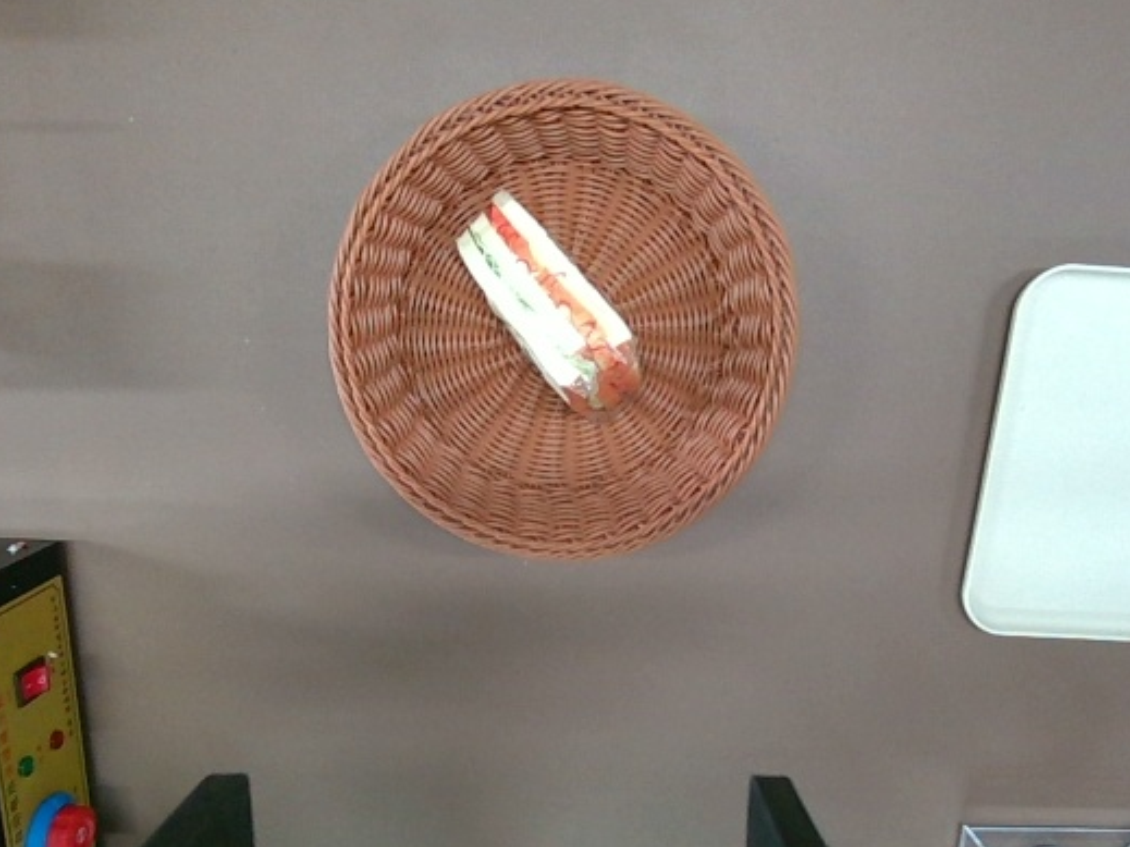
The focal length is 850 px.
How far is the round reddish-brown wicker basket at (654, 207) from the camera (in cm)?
51.9
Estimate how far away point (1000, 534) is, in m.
0.616
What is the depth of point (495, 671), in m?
0.646
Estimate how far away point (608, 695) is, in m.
0.651
